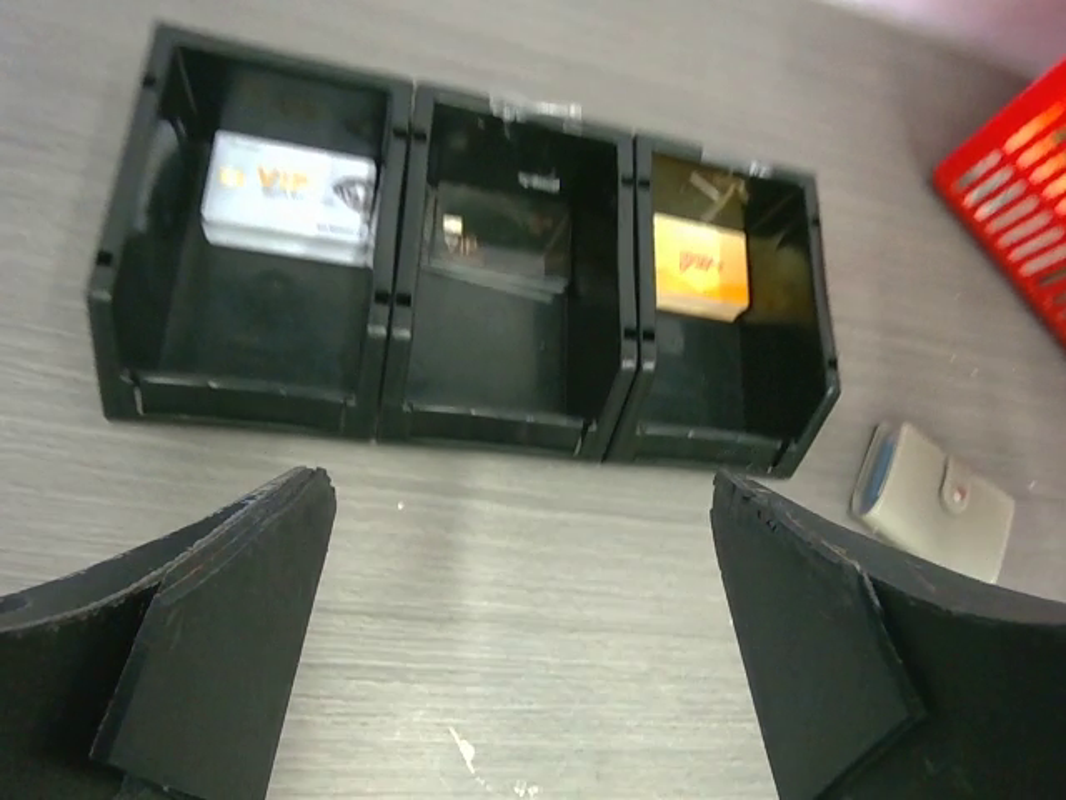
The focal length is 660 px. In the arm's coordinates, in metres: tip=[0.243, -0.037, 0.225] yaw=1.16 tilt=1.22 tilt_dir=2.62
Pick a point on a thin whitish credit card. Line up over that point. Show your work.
Thin whitish credit card: at (278, 199)
Going straight down, the gripper lands at: (413, 562)
Offset right in the picture ~ -0.084 m
Offset up in the picture ~ 0.183 m
Picture right, in the arm's axes = (cos(yaw), sin(yaw)) = (cos(1.16), sin(1.16)) = (0.399, 0.917)
Picture up, in the arm's axes = (-sin(yaw), cos(yaw)) = (-0.917, 0.399)
Move = offset right * picture right + offset up * picture up = -0.084 * (0.399, 0.917) + 0.183 * (-0.917, 0.399) = (-0.201, -0.004) m
Target = tip + move = (0.243, -0.037) + (-0.201, -0.004) = (0.042, -0.041) m
Length of the move = sqrt((-0.201)**2 + (-0.004)**2) = 0.201 m
Lined up before the move (within 0.02 m)? 0.201 >= 0.02, so no
